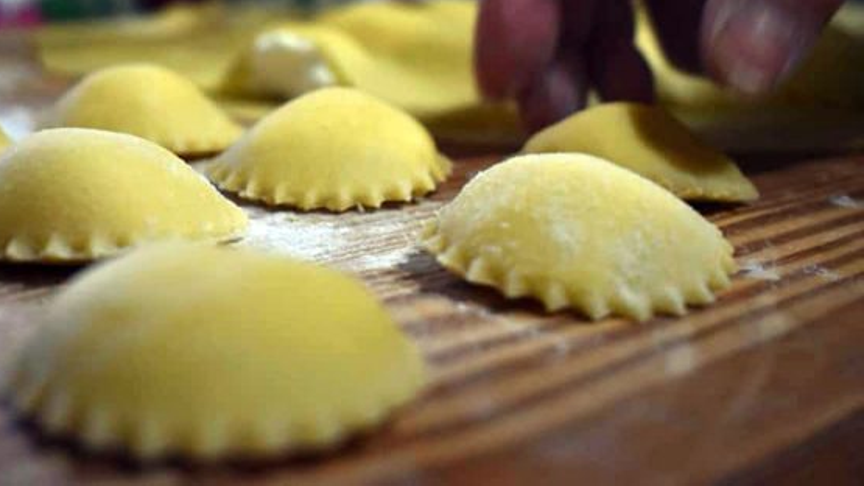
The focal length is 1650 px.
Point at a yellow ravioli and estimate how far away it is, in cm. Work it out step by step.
Position in the image: (214, 357)
Opposite edges: (21, 357), (419, 357)
Span in pixels = 419 - 21 = 398 px
Real span: about 5.8 cm
Distance from the camera = focal length * real span / span in pixels = 1650 * 5.8 / 398 = 24.0 cm
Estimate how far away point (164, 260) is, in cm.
25.2
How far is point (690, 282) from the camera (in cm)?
28.5
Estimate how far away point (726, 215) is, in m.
0.335
